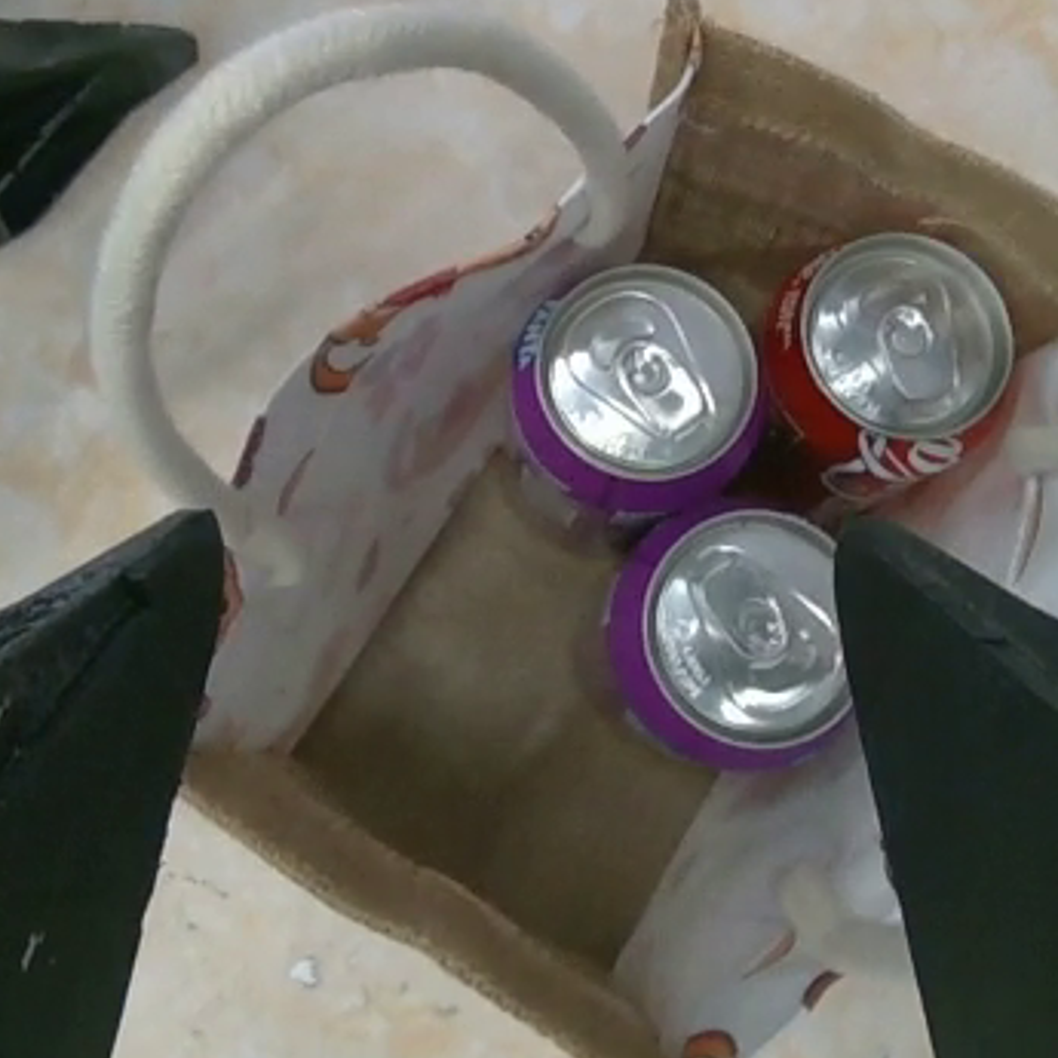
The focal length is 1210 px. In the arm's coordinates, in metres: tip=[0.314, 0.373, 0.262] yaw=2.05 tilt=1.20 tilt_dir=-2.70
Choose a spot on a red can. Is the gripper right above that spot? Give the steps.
Red can: at (890, 351)
Where the gripper would land: (473, 669)
Offset right in the picture ≈ 0.098 m
Offset up in the picture ≈ 0.069 m
Picture right, in the arm's axes = (cos(yaw), sin(yaw)) = (cos(2.05), sin(2.05)) = (-0.461, 0.887)
Picture up, in the arm's axes = (-sin(yaw), cos(yaw)) = (-0.887, -0.461)
Move = offset right × picture right + offset up × picture up = 0.098 × (-0.461, 0.887) + 0.069 × (-0.887, -0.461) = (-0.106, 0.055) m
Goal = tip + move = (0.314, 0.373) + (-0.106, 0.055) = (0.208, 0.428) m
Distance to move = √((-0.106)² + 0.055²) = 0.119 m
Lined up (within 0.02 m)? 0.119 ≥ 0.02, so no
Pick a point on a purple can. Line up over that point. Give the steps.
Purple can: at (639, 409)
Where the gripper would land: (473, 669)
Offset right in the picture ≈ 0.035 m
Offset up in the picture ≈ 0.052 m
Picture right, in the arm's axes = (cos(yaw), sin(yaw)) = (cos(2.05), sin(2.05)) = (-0.461, 0.887)
Picture up, in the arm's axes = (-sin(yaw), cos(yaw)) = (-0.887, -0.461)
Move = offset right × picture right + offset up × picture up = 0.035 × (-0.461, 0.887) + 0.052 × (-0.887, -0.461) = (-0.062, 0.007) m
Goal = tip + move = (0.314, 0.373) + (-0.062, 0.007) = (0.252, 0.380) m
Distance to move = √((-0.062)² + 0.007²) = 0.062 m
Lined up before moving (within 0.02 m)? 0.062 ≥ 0.02, so no
